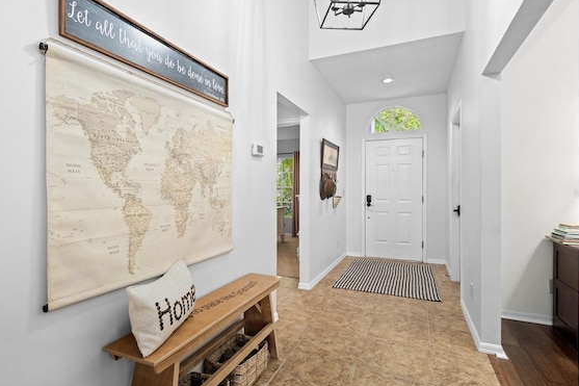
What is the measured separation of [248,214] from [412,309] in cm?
192

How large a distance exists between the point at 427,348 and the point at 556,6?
8.92 feet

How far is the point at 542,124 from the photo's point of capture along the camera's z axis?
9.09 feet

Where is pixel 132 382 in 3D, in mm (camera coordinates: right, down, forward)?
(-683, 821, 1342)

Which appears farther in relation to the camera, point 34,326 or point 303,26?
point 303,26

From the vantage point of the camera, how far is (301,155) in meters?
3.76

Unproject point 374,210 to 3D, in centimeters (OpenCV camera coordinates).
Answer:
(144, 30, 542)

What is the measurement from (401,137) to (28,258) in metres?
5.14

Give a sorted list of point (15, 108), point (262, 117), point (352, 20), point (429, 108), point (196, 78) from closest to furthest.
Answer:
point (15, 108)
point (196, 78)
point (262, 117)
point (352, 20)
point (429, 108)

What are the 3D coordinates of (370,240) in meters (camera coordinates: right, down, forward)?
(1.37, 0.81, 5.42)

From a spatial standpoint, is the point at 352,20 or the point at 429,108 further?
the point at 429,108

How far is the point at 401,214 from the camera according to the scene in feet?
17.3

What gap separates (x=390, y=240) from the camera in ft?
17.4

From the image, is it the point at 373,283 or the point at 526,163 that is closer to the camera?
the point at 526,163

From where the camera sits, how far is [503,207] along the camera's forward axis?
2.89m

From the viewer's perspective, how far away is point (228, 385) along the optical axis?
169cm

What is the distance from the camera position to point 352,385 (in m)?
1.91

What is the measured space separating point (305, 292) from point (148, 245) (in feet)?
8.07

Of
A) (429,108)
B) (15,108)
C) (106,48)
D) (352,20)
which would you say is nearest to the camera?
(15,108)

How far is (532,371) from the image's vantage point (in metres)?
2.08

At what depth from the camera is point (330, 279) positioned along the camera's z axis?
162 inches

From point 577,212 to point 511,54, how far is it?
157 cm

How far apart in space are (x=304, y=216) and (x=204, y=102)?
2.11m
